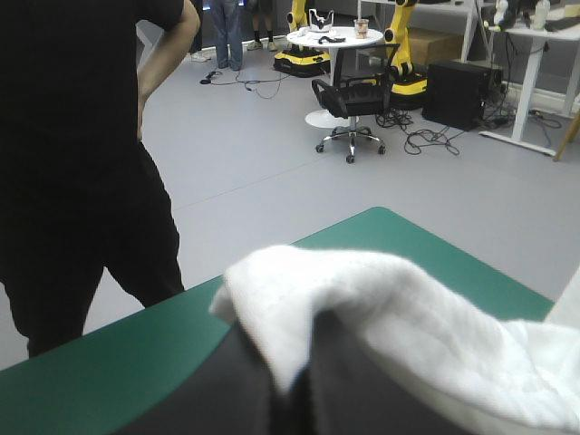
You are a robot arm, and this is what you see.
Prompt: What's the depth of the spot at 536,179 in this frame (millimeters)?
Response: The depth of the spot at 536,179 is 2856 mm.

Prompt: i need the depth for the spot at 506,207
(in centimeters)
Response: The camera is separated from the spot at 506,207 by 257.9 cm.

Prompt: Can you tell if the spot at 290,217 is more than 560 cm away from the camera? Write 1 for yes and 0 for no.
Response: 0

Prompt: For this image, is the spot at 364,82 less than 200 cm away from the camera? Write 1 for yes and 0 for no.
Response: 0

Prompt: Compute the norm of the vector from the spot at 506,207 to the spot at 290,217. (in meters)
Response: The segment joining the spot at 506,207 and the spot at 290,217 has a length of 1.232 m.

